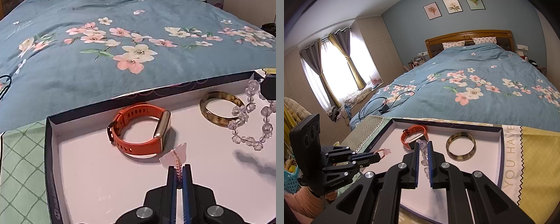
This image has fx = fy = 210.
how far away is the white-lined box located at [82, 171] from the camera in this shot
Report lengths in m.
0.196 meters
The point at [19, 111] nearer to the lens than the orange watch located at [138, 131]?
no
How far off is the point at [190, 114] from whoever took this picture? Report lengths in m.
0.251 meters
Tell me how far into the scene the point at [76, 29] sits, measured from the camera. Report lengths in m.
0.662 meters
